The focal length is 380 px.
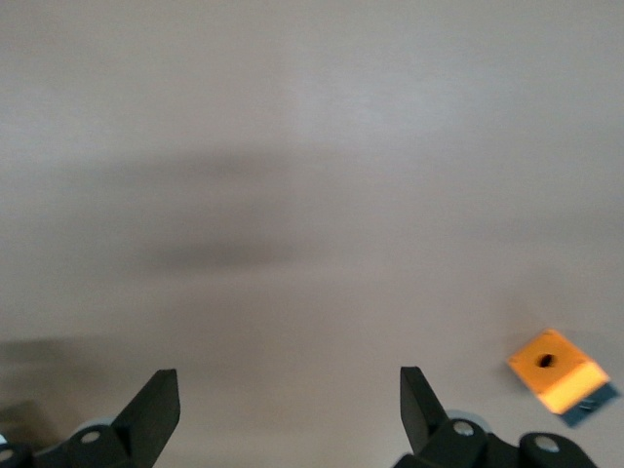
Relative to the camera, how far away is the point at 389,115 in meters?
0.419

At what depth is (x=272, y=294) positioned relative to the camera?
474mm

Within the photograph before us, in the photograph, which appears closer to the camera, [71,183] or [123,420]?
[123,420]

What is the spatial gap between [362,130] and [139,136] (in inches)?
9.82

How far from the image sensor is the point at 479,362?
0.505m

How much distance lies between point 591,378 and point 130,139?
23.17 inches

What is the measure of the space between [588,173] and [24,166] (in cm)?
65.3

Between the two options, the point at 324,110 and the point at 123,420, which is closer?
the point at 123,420

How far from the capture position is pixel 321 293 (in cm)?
47.5

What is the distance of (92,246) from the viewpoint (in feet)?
1.483

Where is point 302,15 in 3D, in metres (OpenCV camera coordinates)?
(-0.012, -0.230, 0.391)

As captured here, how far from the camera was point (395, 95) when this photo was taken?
16.29 inches

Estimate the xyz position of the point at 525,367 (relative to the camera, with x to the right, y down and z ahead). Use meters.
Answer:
(0.269, 0.168, 0.479)

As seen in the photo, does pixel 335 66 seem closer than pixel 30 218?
Yes

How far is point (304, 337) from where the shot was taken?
490 mm

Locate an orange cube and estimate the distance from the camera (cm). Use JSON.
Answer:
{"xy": [555, 370], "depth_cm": 44.5}

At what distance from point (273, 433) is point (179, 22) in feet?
1.726

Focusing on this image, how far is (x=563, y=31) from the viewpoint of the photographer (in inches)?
15.71
